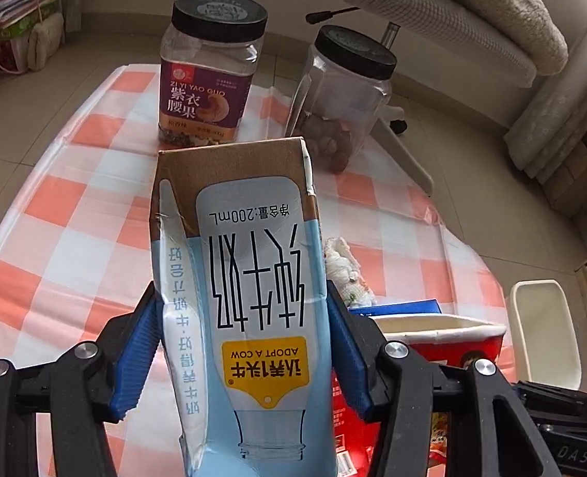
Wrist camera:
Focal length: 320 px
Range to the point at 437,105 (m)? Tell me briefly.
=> Close to 1.247 m.
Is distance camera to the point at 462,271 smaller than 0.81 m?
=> Yes
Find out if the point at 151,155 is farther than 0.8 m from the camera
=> No
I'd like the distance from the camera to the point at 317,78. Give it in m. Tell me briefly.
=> 0.297 m, roughly.
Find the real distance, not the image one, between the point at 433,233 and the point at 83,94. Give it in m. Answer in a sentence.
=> I get 0.933 m.
